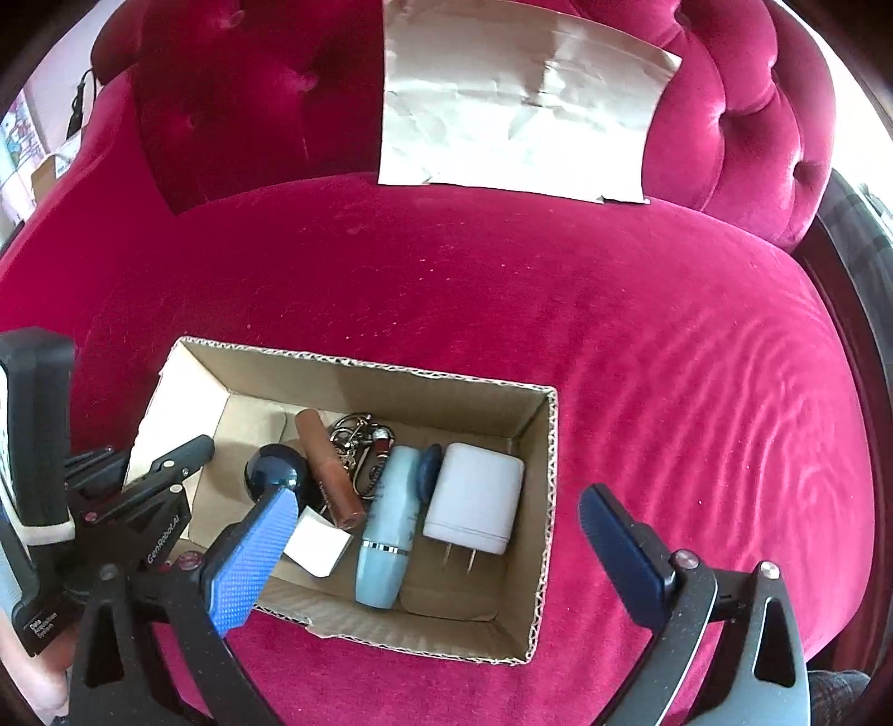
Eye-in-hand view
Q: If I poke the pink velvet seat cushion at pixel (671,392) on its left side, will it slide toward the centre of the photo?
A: No.
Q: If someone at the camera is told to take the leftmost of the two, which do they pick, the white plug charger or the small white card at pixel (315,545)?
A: The small white card.
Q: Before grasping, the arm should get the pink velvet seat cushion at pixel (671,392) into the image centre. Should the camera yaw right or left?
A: Right.
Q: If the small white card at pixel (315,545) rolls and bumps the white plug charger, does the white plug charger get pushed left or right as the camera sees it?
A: Right.
